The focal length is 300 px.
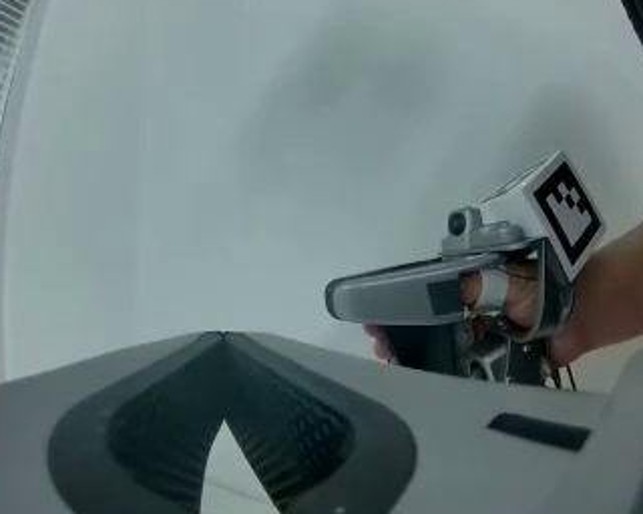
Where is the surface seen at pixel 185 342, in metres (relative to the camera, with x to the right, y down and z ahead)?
(-0.045, 0.031, 0.099)

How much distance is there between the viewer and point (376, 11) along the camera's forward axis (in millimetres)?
427

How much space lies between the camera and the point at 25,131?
0.317m

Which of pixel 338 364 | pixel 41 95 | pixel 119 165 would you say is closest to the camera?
pixel 338 364

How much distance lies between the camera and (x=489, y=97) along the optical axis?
1.325 ft

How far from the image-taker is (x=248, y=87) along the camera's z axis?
0.511m

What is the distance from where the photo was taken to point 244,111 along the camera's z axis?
0.517 metres

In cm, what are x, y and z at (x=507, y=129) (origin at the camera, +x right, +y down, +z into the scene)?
(27.7, -16.6, 40.4)

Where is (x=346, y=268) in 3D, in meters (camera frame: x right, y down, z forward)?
(0.038, 0.017, 0.481)

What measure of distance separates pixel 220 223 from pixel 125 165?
270mm

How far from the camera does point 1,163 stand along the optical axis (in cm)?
28.8

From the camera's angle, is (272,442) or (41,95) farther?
(41,95)

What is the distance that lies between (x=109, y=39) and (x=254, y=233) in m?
0.568

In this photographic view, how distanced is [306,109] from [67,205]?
0.477 metres

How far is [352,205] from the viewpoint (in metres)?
0.474

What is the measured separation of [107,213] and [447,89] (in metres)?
0.661

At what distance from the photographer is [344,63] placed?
0.460 metres

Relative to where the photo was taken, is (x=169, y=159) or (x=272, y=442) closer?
(x=272, y=442)

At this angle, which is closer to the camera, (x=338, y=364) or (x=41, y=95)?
(x=338, y=364)

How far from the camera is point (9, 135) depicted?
0.291m

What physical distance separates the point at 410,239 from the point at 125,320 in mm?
575

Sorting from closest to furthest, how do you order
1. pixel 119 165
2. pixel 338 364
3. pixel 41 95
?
1. pixel 338 364
2. pixel 41 95
3. pixel 119 165

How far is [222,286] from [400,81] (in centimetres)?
46.6
